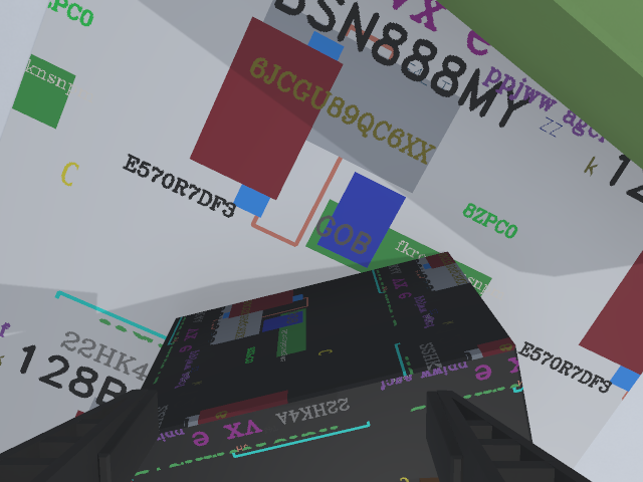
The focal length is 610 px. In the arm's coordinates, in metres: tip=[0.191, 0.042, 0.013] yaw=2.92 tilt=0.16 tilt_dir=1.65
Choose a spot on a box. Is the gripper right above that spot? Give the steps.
Box: pixel (329, 379)
Where the gripper would land: (297, 266)
Offset right in the image ≈ 0.009 m
Offset up in the image ≈ -0.006 m
Image right, in the arm's axes = (cos(yaw), sin(yaw)) = (cos(2.92), sin(2.92)) = (-0.976, 0.220)
Image up, in the arm's axes = (-sin(yaw), cos(yaw)) = (-0.220, -0.976)
Move = offset right × image right + offset up × image up = 0.009 × (-0.976, 0.220) + (-0.006) × (-0.220, -0.976) = (-0.007, 0.008) m
Target = tip + move = (0.191, 0.042) + (-0.007, 0.008) = (0.184, 0.050) m
Length of the move = √((-0.007)² + 0.008²) = 0.011 m
Lined up (within 0.02 m)? 0.011 < 0.02, so yes
